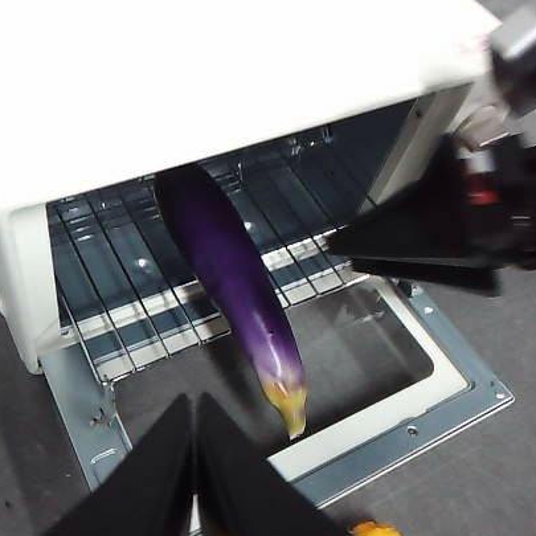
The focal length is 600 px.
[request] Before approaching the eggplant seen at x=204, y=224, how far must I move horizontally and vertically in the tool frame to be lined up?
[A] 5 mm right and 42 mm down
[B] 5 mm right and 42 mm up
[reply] A
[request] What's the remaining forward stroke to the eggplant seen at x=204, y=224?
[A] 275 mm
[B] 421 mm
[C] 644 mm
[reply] A
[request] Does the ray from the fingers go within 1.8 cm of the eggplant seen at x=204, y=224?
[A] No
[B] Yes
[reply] A
